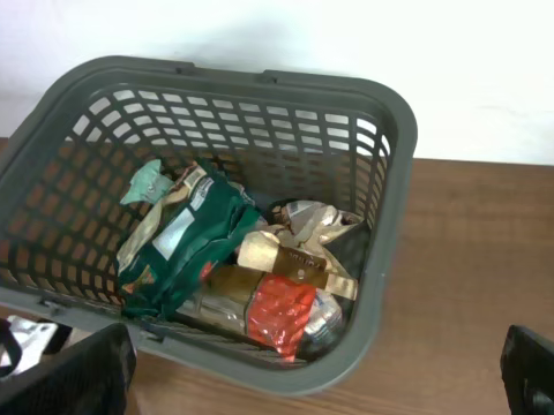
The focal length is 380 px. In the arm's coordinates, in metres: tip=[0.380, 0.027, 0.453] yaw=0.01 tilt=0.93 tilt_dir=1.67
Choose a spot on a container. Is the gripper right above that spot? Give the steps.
Container: at (307, 136)
Where the gripper would land: (360, 397)
Error right in the image ≈ -0.049 m
Error up in the image ≈ 0.287 m
Image right, in the arm's axes = (cos(yaw), sin(yaw)) = (cos(0.01), sin(0.01)) = (1.000, 0.010)
Image up, in the arm's axes = (-sin(yaw), cos(yaw)) = (-0.010, 1.000)
Move = error right * image right + error up * image up = -0.049 * (1.000, 0.010) + 0.287 * (-0.010, 1.000) = (-0.052, 0.287) m
New position = tip + move = (0.380, 0.027) + (-0.052, 0.287) = (0.328, 0.314) m
Distance to move = sqrt((-0.052)^2 + 0.287^2) = 0.292 m
Lined up (within 0.02 m)? 0.292 >= 0.02, so no
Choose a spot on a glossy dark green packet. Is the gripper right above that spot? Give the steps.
Glossy dark green packet: at (208, 223)
Where the gripper would land: (360, 397)
Error right in the image ≈ -0.167 m
Error up in the image ≈ 0.179 m
Image right, in the arm's axes = (cos(yaw), sin(yaw)) = (cos(0.01), sin(0.01)) = (1.000, 0.010)
Image up, in the arm's axes = (-sin(yaw), cos(yaw)) = (-0.010, 1.000)
Move = error right * image right + error up * image up = -0.167 * (1.000, 0.010) + 0.179 * (-0.010, 1.000) = (-0.169, 0.177) m
New position = tip + move = (0.380, 0.027) + (-0.169, 0.177) = (0.211, 0.204) m
Distance to move = sqrt((-0.169)^2 + 0.177^2) = 0.245 m
Lined up (within 0.02 m)? 0.245 >= 0.02, so no
